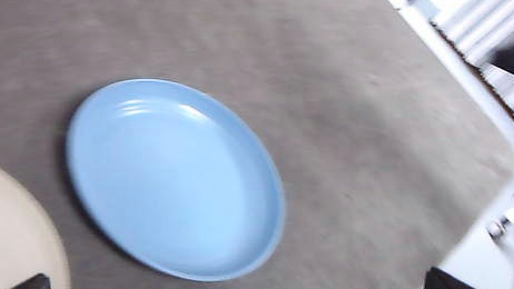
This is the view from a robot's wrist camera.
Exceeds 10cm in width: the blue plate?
yep

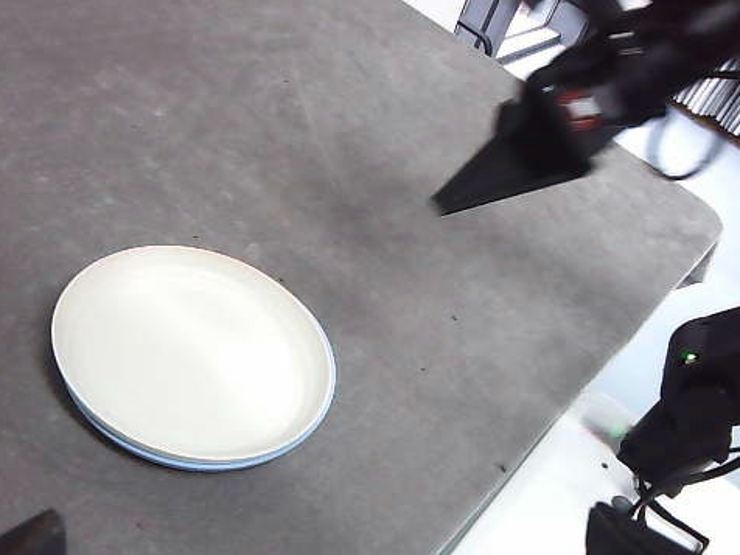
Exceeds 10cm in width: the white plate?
yep

